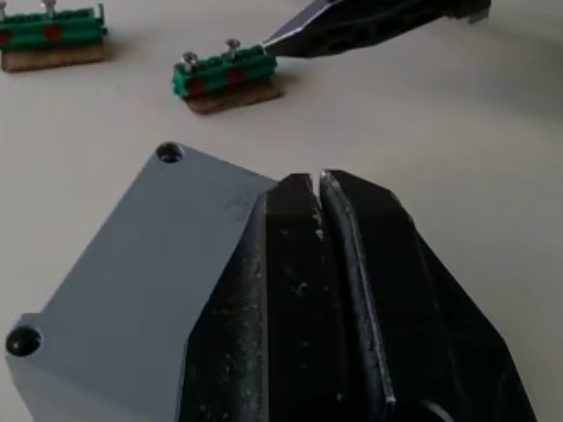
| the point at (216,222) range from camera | 172 millimetres |
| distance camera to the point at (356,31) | 235 millimetres |
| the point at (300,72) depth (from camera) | 302 millimetres |
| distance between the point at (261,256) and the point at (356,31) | 178 millimetres |
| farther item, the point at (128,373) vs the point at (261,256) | The point at (128,373) |
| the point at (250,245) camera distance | 78 millimetres |
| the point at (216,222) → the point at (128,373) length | 45 millimetres |
